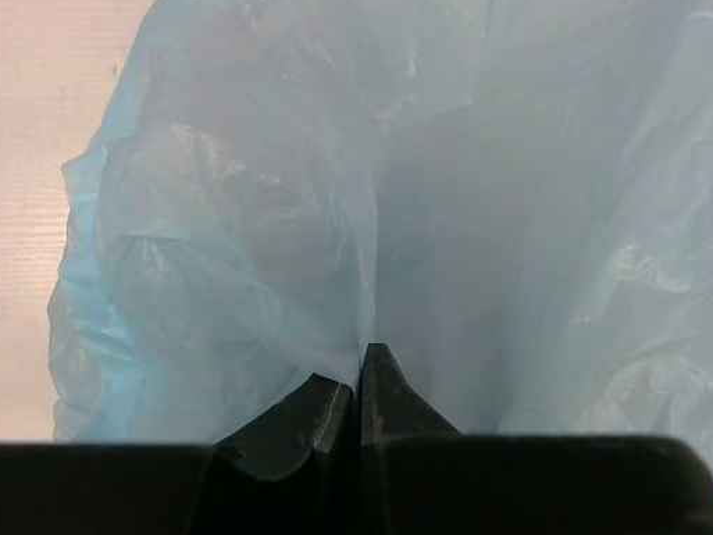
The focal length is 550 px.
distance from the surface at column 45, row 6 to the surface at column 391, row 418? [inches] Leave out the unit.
12.9
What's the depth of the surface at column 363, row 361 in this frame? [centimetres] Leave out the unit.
12.6
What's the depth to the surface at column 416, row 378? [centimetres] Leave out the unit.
18.1
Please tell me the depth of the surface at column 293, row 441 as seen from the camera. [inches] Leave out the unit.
3.2
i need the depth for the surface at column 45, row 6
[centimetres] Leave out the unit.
31.0
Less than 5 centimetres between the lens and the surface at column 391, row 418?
No
